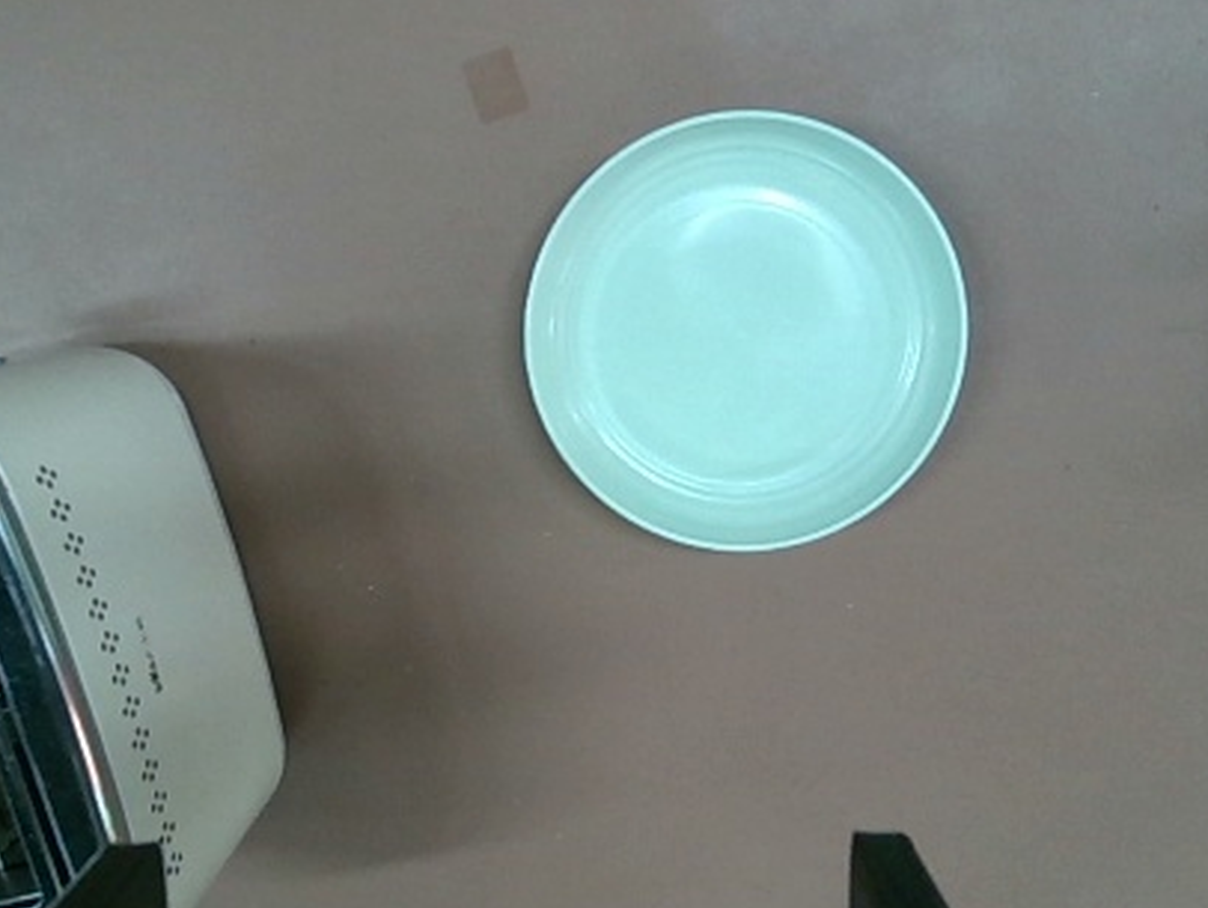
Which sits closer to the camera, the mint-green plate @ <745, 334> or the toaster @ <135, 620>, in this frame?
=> The toaster is in front.
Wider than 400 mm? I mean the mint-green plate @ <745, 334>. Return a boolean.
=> false
